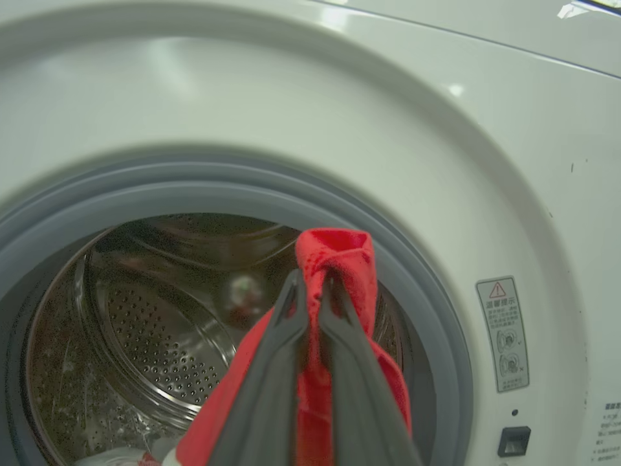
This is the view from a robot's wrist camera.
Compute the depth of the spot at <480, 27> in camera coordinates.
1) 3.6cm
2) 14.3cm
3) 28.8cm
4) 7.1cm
2) 14.3cm
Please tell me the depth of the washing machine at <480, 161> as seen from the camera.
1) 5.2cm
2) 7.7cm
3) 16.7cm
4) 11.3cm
3) 16.7cm
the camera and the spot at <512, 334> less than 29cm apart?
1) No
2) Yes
2) Yes
